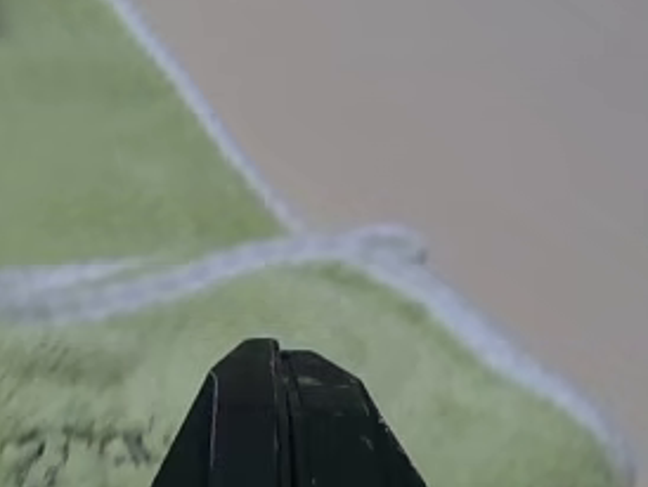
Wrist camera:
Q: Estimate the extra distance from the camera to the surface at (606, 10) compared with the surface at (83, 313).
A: around 11.3 inches
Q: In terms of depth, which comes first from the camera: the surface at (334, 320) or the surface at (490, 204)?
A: the surface at (334, 320)
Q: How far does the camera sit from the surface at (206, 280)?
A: around 10.2 inches
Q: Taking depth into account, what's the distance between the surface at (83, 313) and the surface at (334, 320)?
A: around 2.6 inches
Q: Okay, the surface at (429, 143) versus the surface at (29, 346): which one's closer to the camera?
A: the surface at (29, 346)
